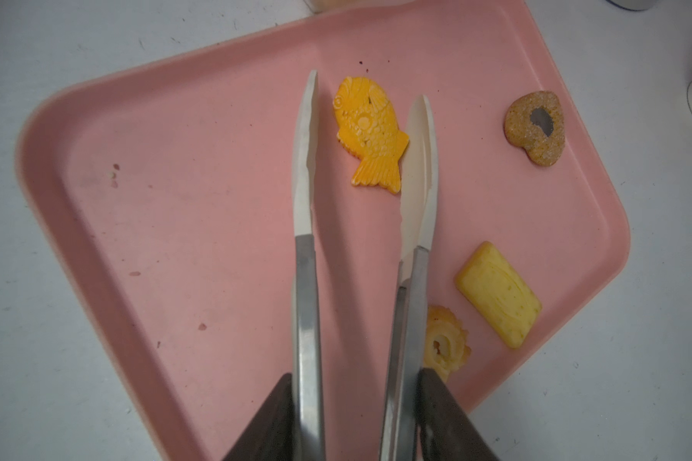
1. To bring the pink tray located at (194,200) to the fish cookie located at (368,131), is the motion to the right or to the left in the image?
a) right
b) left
a
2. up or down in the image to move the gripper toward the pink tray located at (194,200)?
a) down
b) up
b
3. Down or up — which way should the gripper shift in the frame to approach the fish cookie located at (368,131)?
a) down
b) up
b
